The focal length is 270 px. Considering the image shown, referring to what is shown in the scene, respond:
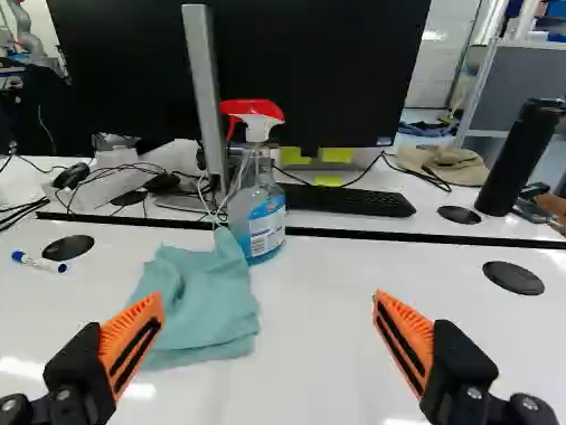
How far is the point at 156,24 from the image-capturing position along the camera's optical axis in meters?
0.505

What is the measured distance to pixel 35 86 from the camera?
2788mm

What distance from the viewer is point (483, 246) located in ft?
1.834

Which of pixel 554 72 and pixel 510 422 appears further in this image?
pixel 554 72

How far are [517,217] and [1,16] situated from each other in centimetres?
611.0

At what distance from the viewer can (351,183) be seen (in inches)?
31.80

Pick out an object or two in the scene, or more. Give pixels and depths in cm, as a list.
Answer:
- spray bottle (265,211): 44.1 cm
- monitor (267,52): 54.3 cm
- white table (276,421): 25.4 cm
- marker (39,263): 43.6 cm
- crumpled green towel (200,304): 34.9 cm

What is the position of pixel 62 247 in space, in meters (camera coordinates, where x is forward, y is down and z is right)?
(0.492, 0.069, -0.439)

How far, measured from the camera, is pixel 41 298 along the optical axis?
0.378m

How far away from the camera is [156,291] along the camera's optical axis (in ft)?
1.234

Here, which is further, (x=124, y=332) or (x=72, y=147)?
(x=72, y=147)

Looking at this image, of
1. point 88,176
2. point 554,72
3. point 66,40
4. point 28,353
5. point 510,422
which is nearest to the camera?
point 510,422

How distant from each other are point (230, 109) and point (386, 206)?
430 millimetres

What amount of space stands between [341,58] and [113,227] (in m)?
0.592

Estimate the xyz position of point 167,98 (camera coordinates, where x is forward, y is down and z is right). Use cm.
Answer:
(57.5, -23.8, -24.6)

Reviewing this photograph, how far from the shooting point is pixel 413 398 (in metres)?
0.284

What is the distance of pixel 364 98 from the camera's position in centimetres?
60.8

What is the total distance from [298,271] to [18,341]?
41.7cm
